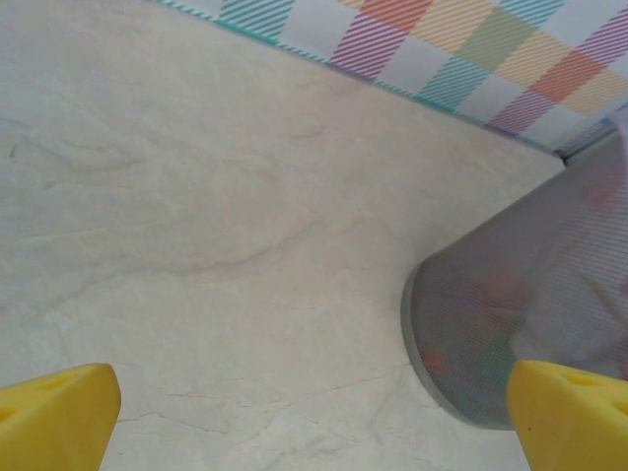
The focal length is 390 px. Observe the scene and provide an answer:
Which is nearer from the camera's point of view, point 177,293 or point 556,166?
point 177,293

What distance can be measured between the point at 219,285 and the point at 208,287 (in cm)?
1.0

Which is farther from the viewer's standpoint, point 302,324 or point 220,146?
point 220,146

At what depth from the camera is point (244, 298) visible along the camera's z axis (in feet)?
1.208

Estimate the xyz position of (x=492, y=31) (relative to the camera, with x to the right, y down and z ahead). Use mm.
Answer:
(267, -307, 578)

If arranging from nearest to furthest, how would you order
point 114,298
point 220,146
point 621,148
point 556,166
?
point 621,148 < point 114,298 < point 220,146 < point 556,166

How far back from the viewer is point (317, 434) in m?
0.344

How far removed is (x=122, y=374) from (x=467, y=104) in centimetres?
69.0

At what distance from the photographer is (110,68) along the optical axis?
1.340ft

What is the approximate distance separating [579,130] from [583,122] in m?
0.024

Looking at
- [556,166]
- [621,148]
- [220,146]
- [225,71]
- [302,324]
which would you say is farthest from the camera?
[556,166]

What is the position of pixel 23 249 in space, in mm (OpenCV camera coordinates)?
(-231, 11, 301)

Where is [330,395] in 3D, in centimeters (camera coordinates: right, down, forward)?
(1.6, 15.2, 36.5)

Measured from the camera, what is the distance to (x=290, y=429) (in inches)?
13.20

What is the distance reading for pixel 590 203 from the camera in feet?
0.916

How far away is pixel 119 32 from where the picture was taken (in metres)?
0.435

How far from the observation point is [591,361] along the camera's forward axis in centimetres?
27.9

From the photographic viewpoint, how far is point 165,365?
1.025 ft

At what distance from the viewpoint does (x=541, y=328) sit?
30.7 cm

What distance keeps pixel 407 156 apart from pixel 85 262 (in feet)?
1.451

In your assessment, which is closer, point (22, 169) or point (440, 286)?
point (22, 169)

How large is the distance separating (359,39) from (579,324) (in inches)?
18.94

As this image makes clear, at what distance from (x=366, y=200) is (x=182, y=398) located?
1.021ft
